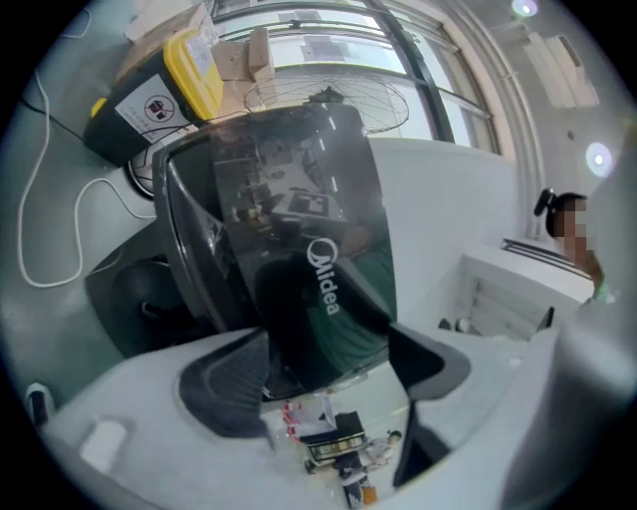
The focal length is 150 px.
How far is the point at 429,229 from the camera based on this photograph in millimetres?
1120

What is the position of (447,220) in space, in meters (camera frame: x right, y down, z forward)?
(1.138, -0.300, 1.135)

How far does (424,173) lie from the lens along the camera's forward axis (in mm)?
987

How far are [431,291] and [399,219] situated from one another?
87.4 cm

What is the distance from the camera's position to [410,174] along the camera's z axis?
3.185 feet

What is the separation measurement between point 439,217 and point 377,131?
38.14 inches

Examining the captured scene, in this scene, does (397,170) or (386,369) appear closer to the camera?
(397,170)

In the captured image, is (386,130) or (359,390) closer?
(386,130)

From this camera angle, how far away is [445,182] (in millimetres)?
1038

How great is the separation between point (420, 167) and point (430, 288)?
44.21 inches

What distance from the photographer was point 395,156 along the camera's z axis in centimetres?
91.8

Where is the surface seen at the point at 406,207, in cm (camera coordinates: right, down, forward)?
(63.1, -34.7, 103.3)

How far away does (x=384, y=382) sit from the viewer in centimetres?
159.0

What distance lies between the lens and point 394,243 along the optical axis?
108.9 cm

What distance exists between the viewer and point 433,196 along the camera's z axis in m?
1.049

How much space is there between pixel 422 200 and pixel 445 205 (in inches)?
11.91

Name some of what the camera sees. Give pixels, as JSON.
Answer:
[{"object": "dark glass door", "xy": [290, 249]}, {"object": "white drawer", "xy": [517, 290]}]

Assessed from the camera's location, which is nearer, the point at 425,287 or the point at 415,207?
the point at 415,207
